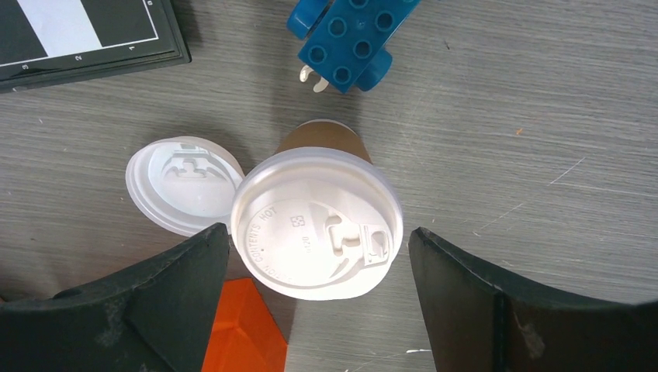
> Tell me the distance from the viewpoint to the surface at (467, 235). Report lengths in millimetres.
285 mm.
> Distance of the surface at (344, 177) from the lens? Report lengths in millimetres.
130 mm.
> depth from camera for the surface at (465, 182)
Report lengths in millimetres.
259 mm.
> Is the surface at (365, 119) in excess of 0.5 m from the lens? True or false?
False.
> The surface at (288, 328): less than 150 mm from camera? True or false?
False.
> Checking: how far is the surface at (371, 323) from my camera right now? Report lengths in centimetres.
35.1 cm.
